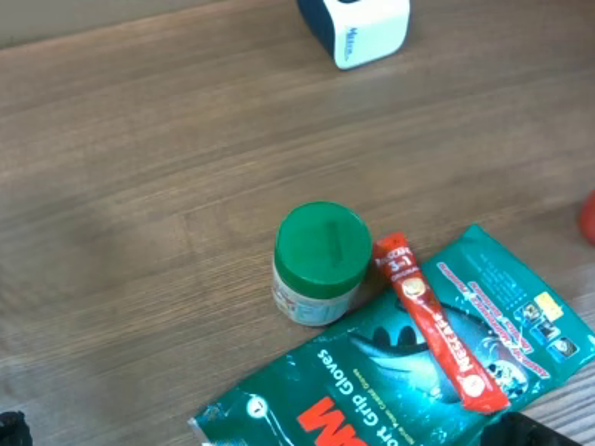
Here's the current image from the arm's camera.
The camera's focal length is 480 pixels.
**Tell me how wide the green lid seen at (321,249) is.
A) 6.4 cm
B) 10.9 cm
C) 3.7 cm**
A) 6.4 cm

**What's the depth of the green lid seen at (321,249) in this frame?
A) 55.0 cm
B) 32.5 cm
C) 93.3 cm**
B) 32.5 cm

